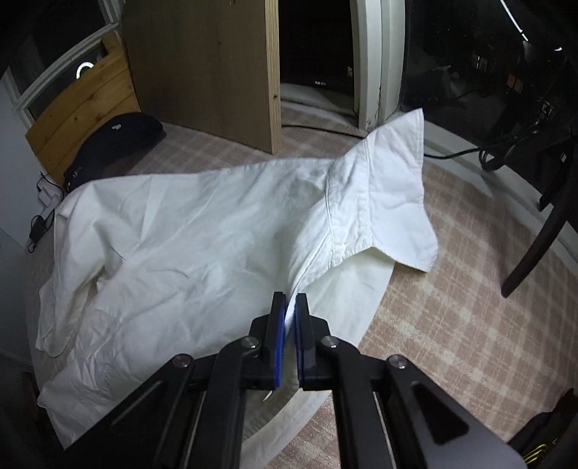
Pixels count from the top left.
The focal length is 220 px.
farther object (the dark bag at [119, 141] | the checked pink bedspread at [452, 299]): The dark bag.
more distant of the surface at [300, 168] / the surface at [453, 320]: The surface at [300, 168].
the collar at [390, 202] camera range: 17.0 cm.
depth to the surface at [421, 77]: 18.9 cm.
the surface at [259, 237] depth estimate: 18.1 cm.
